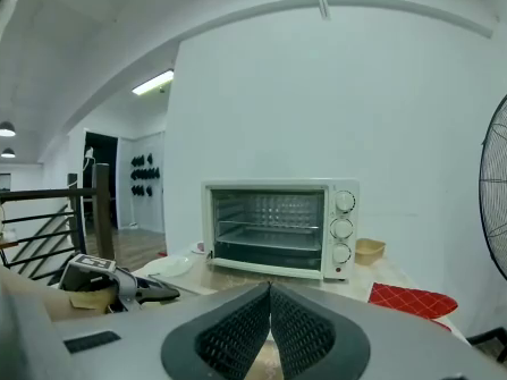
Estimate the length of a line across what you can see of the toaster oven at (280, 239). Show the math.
Real size ~ 24.3 cm
Edges: (280, 180), (280, 275)
Apparent size = 275 - 180 = 95 px
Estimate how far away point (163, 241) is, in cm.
300.5
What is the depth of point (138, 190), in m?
3.53
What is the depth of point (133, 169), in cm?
354.7
